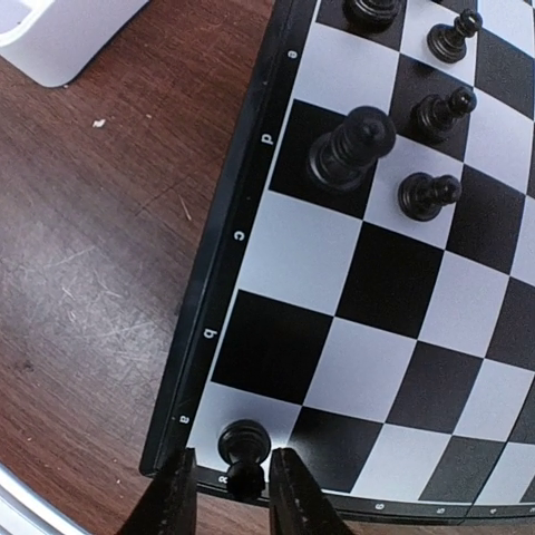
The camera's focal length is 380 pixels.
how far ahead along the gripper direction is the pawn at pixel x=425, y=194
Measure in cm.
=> roughly 3.8 cm
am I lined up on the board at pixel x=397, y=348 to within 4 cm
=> no
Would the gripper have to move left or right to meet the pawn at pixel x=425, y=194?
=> right
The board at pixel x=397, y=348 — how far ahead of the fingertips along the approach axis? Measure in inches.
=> roughly 1.2 in
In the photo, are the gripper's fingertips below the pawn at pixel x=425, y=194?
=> yes
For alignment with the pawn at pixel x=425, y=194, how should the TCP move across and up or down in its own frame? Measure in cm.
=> 5.7 cm right, 6.6 cm up
